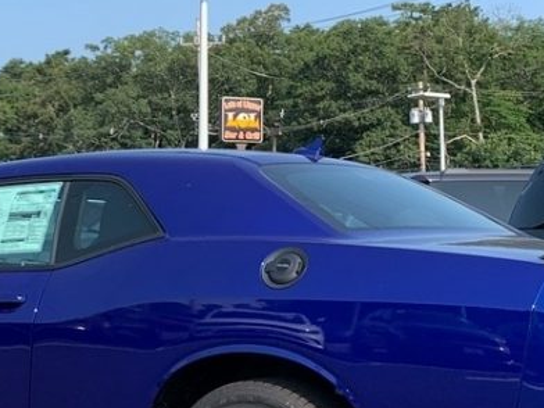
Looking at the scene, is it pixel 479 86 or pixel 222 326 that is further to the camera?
pixel 479 86

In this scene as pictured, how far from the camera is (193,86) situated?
76.9 meters

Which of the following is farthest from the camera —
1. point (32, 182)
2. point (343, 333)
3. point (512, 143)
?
point (512, 143)

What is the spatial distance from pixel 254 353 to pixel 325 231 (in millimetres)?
510

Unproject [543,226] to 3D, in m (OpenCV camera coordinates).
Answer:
(2.20, 0.18, 10.33)

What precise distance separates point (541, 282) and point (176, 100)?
72.4 meters

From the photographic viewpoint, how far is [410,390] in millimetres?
3967

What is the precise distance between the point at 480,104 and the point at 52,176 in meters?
73.9

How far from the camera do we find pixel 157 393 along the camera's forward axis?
4386 mm

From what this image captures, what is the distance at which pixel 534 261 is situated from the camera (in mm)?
4049

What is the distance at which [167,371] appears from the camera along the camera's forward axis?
435 cm

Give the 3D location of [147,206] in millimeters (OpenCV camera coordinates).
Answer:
(-470, 8, 4726)

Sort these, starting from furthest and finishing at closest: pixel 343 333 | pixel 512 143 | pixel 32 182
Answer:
pixel 512 143
pixel 32 182
pixel 343 333

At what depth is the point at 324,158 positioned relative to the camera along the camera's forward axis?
5.39m

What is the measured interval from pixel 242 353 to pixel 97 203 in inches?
38.0

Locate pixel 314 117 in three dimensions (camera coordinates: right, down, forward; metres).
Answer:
(2.59, -5.34, 77.20)

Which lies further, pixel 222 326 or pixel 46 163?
pixel 46 163

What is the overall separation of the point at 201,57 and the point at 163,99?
54641 millimetres

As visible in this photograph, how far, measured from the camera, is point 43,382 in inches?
180

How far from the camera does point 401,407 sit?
398 cm

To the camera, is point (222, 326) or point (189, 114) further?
point (189, 114)

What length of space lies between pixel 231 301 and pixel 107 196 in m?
0.83

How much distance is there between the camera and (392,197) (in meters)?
5.17
